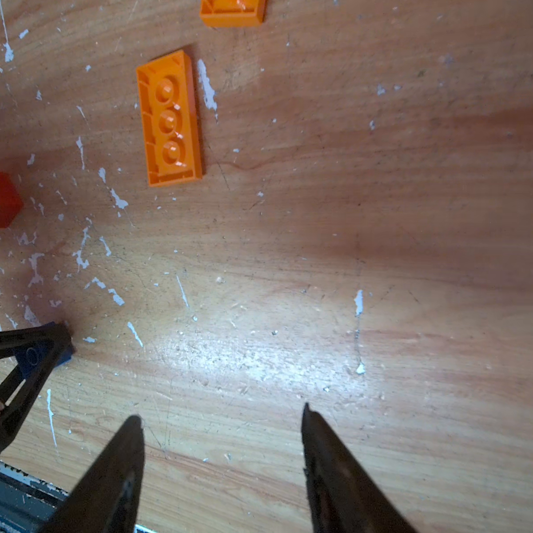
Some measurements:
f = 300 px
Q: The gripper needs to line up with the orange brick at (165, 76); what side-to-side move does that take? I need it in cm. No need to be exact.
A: 3 to the left
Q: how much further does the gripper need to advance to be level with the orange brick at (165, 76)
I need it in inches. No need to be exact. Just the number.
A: 5
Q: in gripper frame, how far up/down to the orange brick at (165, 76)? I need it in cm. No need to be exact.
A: 10 up
